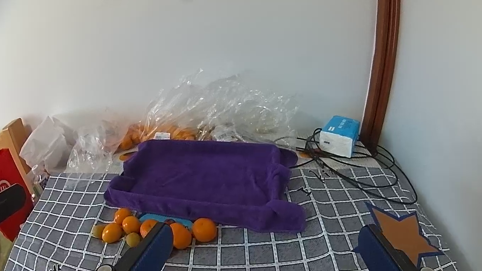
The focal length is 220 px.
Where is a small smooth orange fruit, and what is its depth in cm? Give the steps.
Position in the image: (204, 230)
Edges: (191, 229), (217, 229)
Size in the image = 217 − 191 = 26 px
Actual size ≈ 4.0 cm
Distance = focal length × actual size ÷ size in the image = 220 × 4.0 ÷ 26 = 33.8 cm
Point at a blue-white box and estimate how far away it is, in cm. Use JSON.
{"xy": [339, 135], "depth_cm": 52.1}
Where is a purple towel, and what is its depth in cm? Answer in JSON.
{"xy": [230, 183], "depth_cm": 43.5}
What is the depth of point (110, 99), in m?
0.56
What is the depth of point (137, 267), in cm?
6.9
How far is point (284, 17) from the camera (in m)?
0.50
